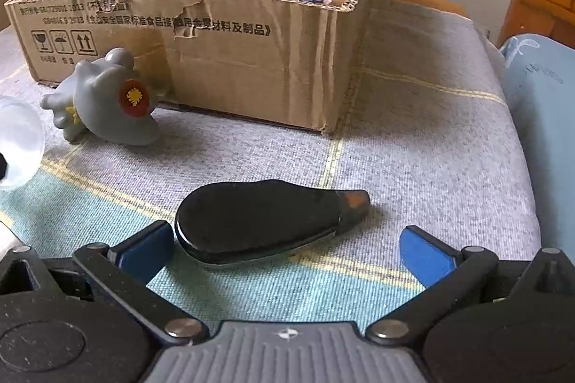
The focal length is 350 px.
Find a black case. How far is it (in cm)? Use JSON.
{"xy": [263, 222], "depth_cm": 13.3}
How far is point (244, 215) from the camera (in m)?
0.132
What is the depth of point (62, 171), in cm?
17.6
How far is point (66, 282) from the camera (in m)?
0.077
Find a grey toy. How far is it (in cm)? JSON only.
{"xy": [112, 105], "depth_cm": 15.8}
